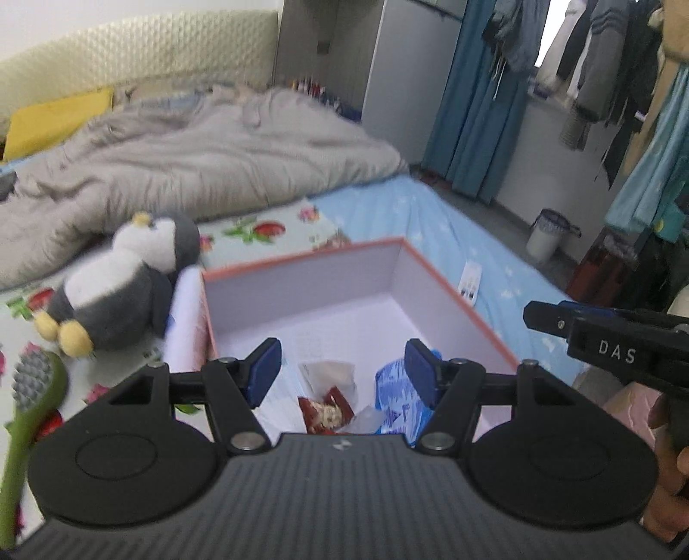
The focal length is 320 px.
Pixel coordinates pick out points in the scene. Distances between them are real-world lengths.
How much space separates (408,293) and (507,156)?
2.049m

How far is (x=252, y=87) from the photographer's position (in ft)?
5.391

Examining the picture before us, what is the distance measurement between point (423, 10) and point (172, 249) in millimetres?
2057

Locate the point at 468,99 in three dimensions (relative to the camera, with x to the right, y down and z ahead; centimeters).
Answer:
(92.7, -125.6, 200.5)

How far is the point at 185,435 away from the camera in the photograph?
5.6 centimetres

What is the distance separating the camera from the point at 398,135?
2.157 metres

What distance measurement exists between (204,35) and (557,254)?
104.33 inches

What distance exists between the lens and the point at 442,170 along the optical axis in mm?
2434

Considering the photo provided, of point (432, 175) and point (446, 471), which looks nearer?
point (446, 471)

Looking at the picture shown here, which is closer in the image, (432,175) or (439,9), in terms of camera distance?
(439,9)

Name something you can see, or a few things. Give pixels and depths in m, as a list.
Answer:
- small red snack packet (325, 412): 0.361 m
- pink-rimmed box (457, 297): 0.419 m
- plush penguin (125, 284): 0.366 m
- blue pouch (398, 399): 0.368 m

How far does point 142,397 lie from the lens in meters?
0.076

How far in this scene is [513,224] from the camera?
217.9 centimetres

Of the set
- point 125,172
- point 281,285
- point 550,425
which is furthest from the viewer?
point 125,172

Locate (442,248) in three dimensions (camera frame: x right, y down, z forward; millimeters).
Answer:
(231, -48, 719)

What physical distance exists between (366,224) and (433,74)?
183.6 centimetres

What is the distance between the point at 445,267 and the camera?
2.183ft

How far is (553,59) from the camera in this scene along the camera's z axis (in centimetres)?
103.6
